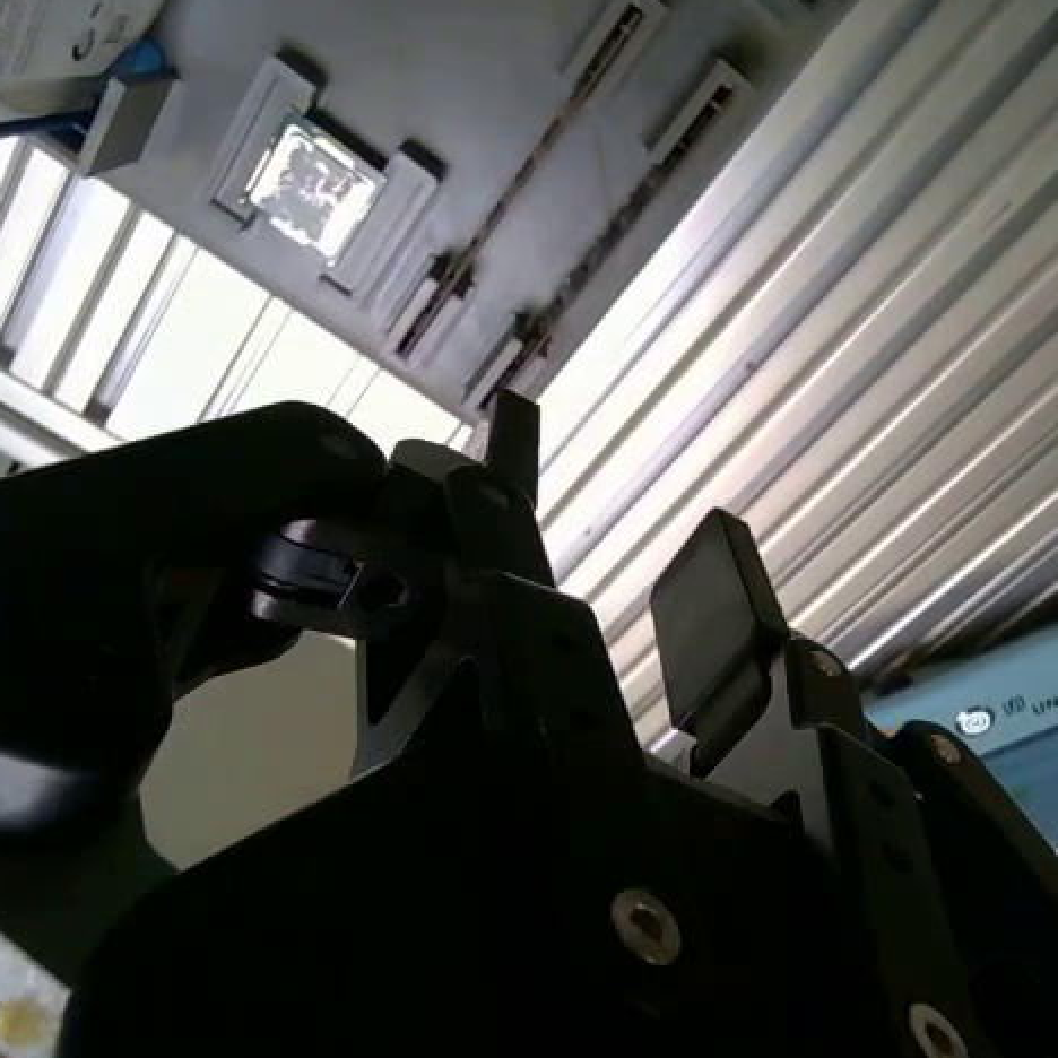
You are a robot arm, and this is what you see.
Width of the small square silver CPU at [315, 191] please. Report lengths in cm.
3.7 cm
